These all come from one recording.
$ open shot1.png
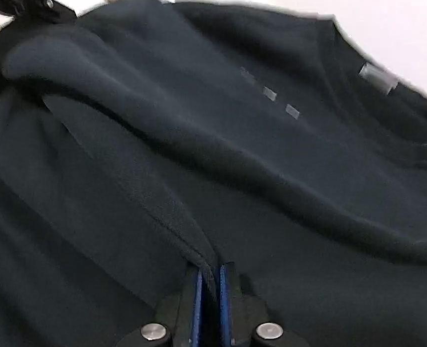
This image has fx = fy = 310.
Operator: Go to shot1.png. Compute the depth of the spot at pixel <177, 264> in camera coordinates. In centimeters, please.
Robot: Roughly 12.1 centimeters from the viewpoint.
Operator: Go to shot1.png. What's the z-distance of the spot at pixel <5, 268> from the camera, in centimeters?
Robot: It's 10.3 centimeters away.
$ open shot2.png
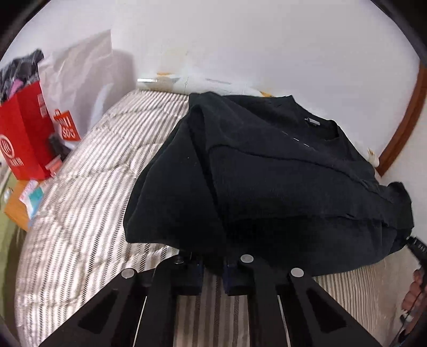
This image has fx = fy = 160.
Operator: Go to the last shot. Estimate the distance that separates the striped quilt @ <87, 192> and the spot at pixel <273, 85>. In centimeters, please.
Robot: roughly 43.1 centimeters
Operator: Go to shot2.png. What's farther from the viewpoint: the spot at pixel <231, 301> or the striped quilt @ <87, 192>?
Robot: The striped quilt @ <87, 192>.
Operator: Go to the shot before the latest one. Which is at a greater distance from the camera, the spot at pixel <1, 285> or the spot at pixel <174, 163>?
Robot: The spot at pixel <174, 163>, I'd say.
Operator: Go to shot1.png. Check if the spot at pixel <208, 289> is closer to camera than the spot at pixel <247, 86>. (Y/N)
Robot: Y
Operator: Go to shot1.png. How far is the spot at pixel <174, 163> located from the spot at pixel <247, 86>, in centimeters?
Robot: The distance is about 9.5 centimeters.
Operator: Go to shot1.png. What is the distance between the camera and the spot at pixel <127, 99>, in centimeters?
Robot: The camera is 14.9 centimeters from the spot at pixel <127, 99>.
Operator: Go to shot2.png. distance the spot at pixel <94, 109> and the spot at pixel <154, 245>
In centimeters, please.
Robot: Around 35.2 centimeters, point to point.
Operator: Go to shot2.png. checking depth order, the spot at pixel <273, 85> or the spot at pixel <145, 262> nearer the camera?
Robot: The spot at pixel <145, 262>, by the look of it.
